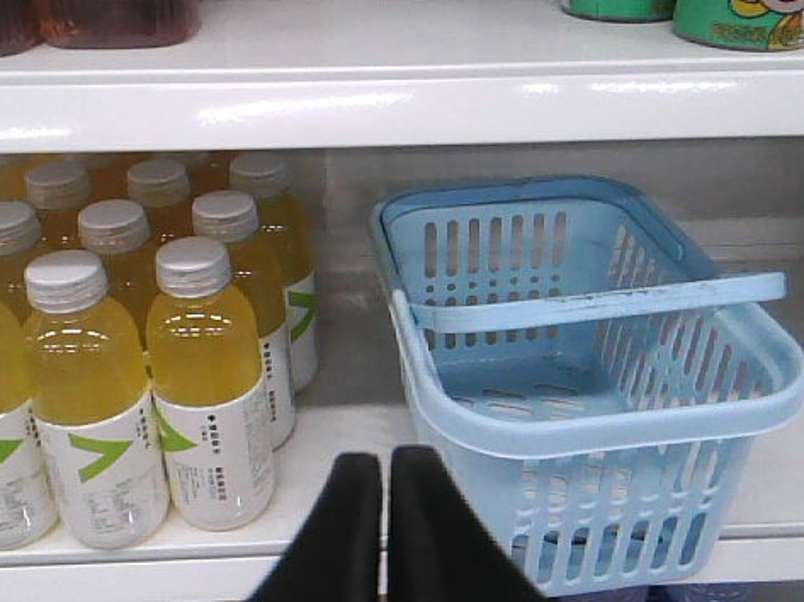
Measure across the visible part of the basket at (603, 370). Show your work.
True span ~ 28.4 cm
Opposite edges: (563, 179), (649, 583)
Span in the image = sqrt((649 - 563)**2 + (583 - 179)**2) = 413 px
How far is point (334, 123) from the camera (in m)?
0.368
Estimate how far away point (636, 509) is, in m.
0.442
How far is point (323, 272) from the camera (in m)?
0.809
